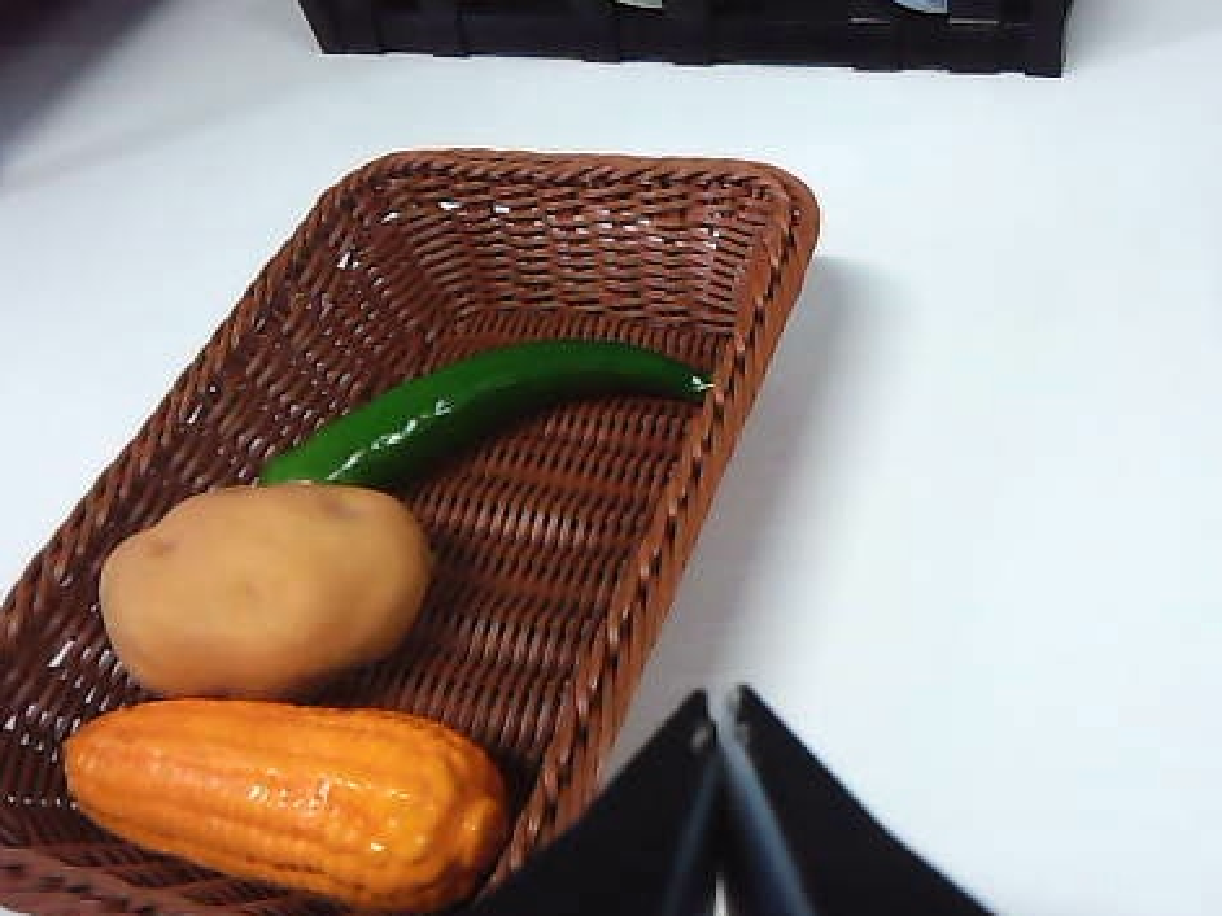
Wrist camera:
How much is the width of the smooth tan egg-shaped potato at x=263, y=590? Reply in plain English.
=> Maybe 6.1 centimetres.
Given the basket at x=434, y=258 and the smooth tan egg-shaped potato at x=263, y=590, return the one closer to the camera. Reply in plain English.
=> That would be the smooth tan egg-shaped potato.
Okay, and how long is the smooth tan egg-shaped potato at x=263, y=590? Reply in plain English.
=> I'd say 9.1 centimetres.
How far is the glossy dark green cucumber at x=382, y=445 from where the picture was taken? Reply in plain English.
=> Maybe 39.0 centimetres.
